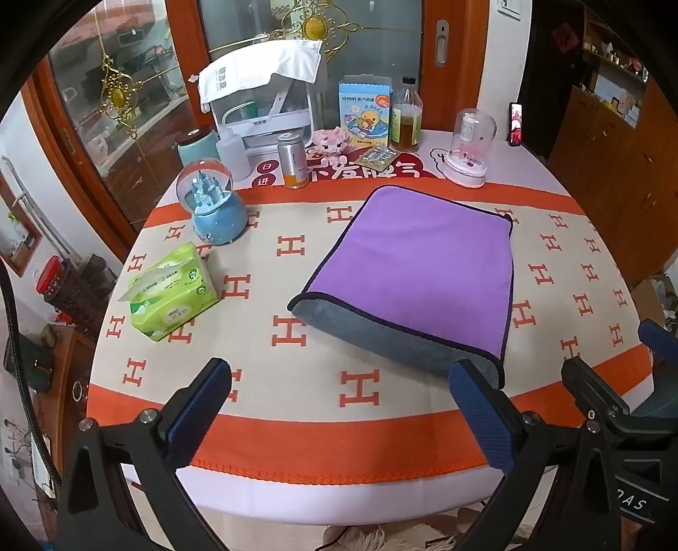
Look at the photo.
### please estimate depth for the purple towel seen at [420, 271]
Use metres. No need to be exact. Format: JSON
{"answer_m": 0.38}

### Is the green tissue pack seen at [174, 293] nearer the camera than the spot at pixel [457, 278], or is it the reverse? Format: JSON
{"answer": "green tissue pack seen at [174, 293]"}

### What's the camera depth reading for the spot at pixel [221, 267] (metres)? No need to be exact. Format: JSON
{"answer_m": 0.41}

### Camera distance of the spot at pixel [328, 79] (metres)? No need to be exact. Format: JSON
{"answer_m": 0.61}

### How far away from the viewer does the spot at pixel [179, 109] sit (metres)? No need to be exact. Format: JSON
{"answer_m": 1.35}

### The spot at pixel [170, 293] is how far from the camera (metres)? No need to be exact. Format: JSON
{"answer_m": 0.31}

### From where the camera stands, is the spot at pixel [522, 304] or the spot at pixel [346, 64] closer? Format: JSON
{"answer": "spot at pixel [522, 304]"}

